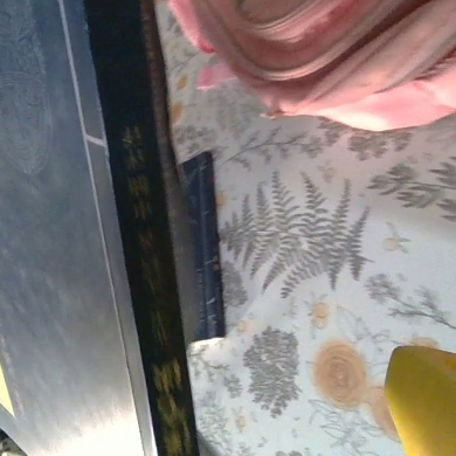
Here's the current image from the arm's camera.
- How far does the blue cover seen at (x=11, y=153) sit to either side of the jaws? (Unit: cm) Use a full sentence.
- Seen from the wrist camera, the blue cover seen at (x=11, y=153) is offset from the fingertips by 3.0 centimeters to the left.
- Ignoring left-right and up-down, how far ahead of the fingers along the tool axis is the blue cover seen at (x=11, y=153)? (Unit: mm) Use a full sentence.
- The approach depth from the fingertips to the blue cover seen at (x=11, y=153) is about 12 millimeters.
